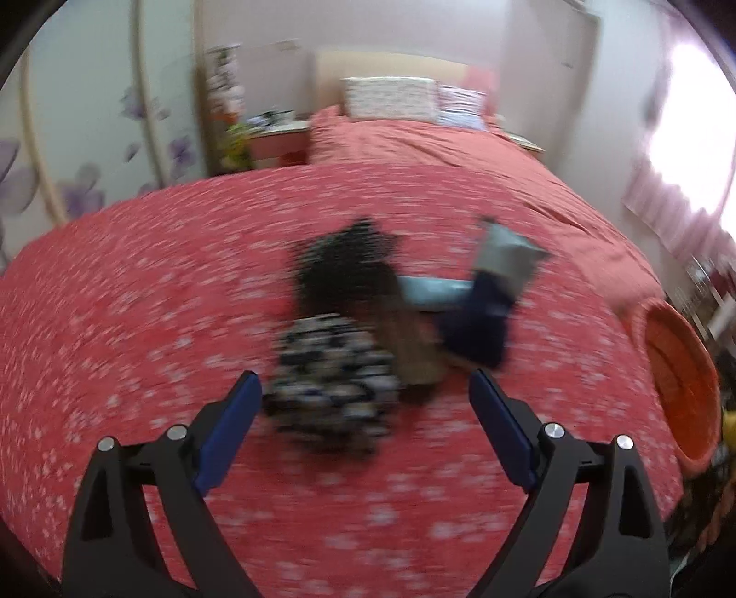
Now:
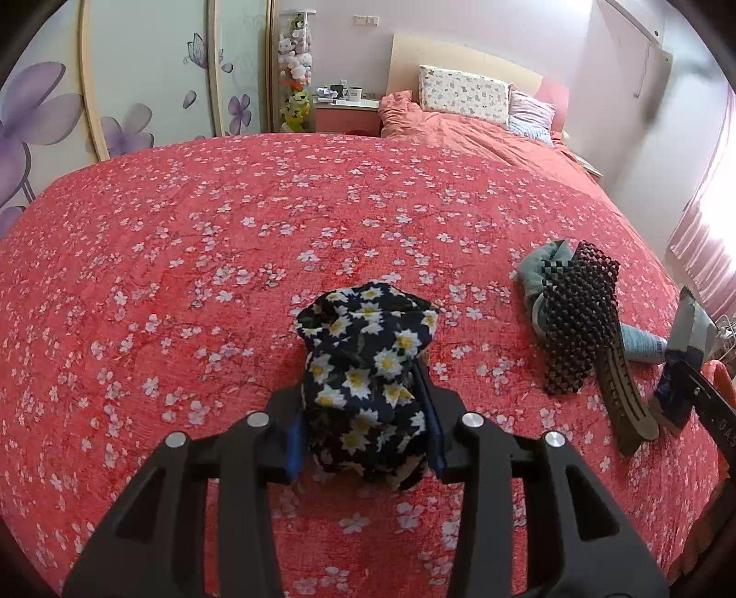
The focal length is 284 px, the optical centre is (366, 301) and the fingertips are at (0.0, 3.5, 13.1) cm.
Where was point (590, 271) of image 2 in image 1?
[346, 240]
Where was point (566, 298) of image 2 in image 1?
[319, 265]
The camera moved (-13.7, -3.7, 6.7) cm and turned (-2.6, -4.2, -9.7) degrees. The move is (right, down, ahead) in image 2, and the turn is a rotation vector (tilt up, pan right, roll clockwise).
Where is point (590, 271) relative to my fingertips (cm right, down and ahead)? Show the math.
Match in image 1: (346, 240)
Lens distortion: too large to triangulate
Depth by eye ≈ 14.3 cm
Right of the camera ≈ 14.8 cm
Down from the camera ≈ -2.0 cm
From the fingertips = (right, down, depth) - fingertips = (14.8, -2.0, 14.3) - (0.0, 3.5, 13.1) = (14.8, -5.5, 1.2) cm
Between the fingers? no
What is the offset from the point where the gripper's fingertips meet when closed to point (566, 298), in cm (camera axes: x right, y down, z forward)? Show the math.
Match in image 1: (319, 265)
Lens distortion: too large to triangulate
Depth by eye ≈ 13.8 cm
Right of the camera ≈ 11.9 cm
Down from the camera ≈ -0.2 cm
From the fingertips = (right, down, depth) - fingertips = (11.9, -0.2, 13.8) - (0.0, 3.5, 13.1) = (11.9, -3.7, 0.7) cm
Between the fingers? no
